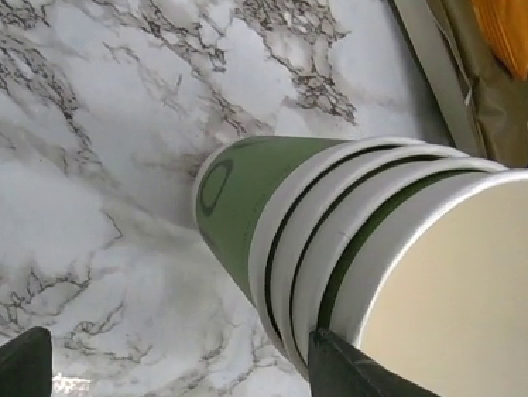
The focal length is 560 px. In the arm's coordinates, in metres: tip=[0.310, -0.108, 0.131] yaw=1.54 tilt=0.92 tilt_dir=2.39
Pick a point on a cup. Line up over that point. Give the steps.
Cup: pixel (460, 286)
Going straight down, the gripper lands at: (6, 268)
Gap right in the picture ~ 0.085 m
Gap up in the picture ~ 0.009 m, after correcting for the viewing angle (in raw pixels, the point is below the landing spot)
Picture right, in the arm's axes = (cos(yaw), sin(yaw)) = (cos(1.54), sin(1.54)) = (0.031, 1.000)
Picture up, in the arm's axes = (-sin(yaw), cos(yaw)) = (-1.000, 0.031)
Move = gap right * picture right + gap up * picture up = 0.085 * (0.031, 1.000) + 0.009 * (-1.000, 0.031) = (-0.006, 0.085) m
New position = tip + move = (0.310, -0.108) + (-0.006, 0.085) = (0.304, -0.023) m
Distance to move = sqrt((-0.006)**2 + 0.085**2) = 0.085 m
Lined up to begin with (within 0.02 m)? 0.085 >= 0.02, so no
